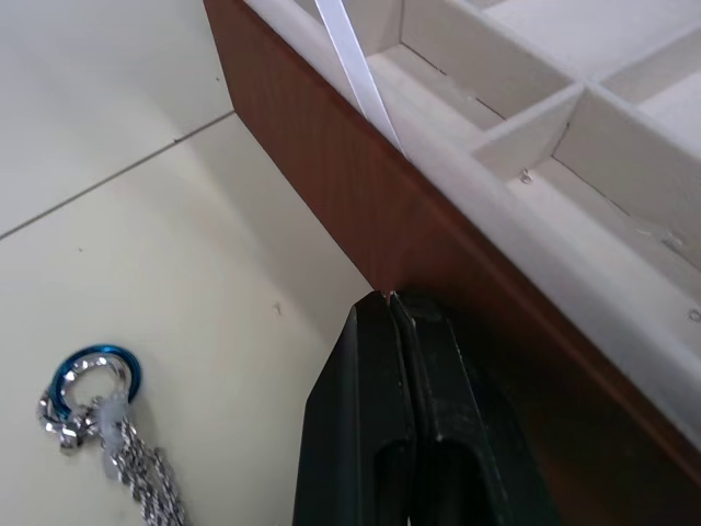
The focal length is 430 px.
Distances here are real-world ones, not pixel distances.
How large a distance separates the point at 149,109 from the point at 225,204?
66 millimetres

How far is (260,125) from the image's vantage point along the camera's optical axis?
0.15 m

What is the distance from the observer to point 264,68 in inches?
4.53

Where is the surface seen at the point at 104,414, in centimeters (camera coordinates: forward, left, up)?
(10.9, 6.3, -3.9)

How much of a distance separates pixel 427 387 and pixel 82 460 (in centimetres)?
9.3

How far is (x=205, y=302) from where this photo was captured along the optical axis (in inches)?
5.08

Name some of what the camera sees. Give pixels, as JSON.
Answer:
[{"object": "blue ring", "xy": [91, 397]}]

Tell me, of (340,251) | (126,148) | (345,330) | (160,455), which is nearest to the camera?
(345,330)

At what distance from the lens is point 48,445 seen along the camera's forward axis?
4.25 inches

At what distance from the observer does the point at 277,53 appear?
0.10 m

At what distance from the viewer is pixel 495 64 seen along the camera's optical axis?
14.4 centimetres

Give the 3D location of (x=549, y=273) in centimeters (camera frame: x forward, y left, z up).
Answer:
(6.4, -3.0, -0.2)

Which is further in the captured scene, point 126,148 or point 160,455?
point 126,148

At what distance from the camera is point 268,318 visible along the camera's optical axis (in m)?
0.12

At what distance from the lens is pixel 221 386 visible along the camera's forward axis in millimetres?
115

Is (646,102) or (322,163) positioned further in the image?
(646,102)

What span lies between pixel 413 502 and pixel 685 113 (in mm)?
157

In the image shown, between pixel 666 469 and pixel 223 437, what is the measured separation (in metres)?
0.09
